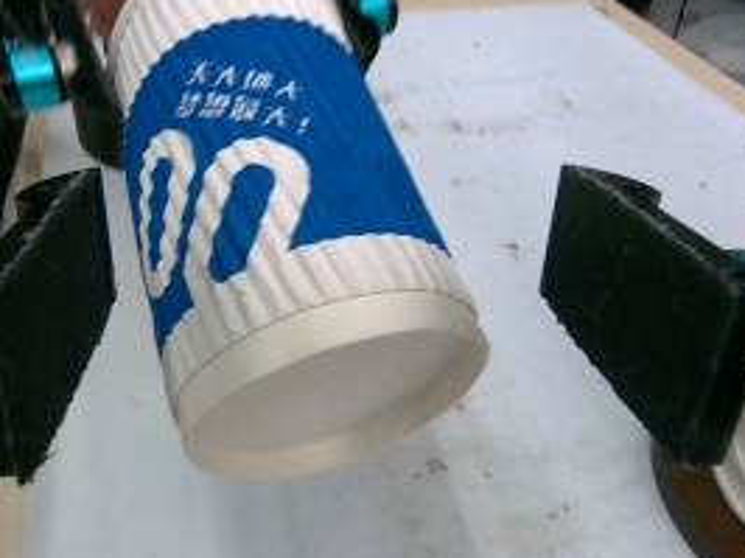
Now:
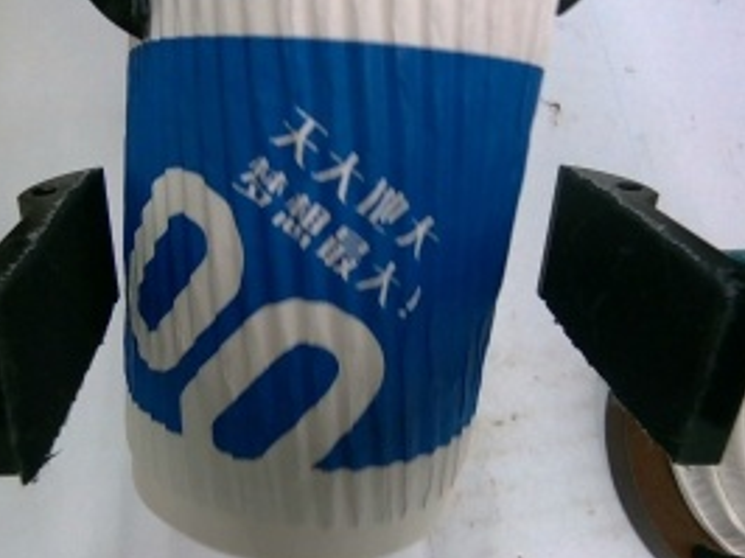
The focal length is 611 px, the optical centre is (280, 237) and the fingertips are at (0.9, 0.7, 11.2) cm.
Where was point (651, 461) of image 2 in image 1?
[712, 505]
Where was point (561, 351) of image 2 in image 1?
[591, 438]
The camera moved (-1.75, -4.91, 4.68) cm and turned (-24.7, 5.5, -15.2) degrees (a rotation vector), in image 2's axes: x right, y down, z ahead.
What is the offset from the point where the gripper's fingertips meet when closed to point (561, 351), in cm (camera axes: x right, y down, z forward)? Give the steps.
Match in image 1: (591, 438)
Lens distortion: small
Without the rotation = (591, 438) rotated by (24.7, -5.5, 15.2) degrees = (480, 227)
Shift in y = 227 - 351 = -124 px
Pixels from centre = 227 - 237 = -10 px
Depth = (focal length * move down - pixels from centre * move ahead) / shift = (611 * (-4.91) - (-10) * 4.68) / (-124) = (-3000.01 - (-46.8)) / (-124) = -2953.21 / (-124) = 23.8 cm
Right of the camera = (x - centre x) * depth / focal length = (561 - 280) * 23.8 / 611 = 10.9 cm
Down from the camera = (y - centre y) * depth / focal length = (351 - 237) * 23.8 / 611 = 4.4 cm
From the fingertips = (right, down, depth) - fingertips = (10.9, 4.4, 23.8) - (0.9, 0.7, 11.2) = (10.0, 3.7, 12.6) cm
Between the fingers? no
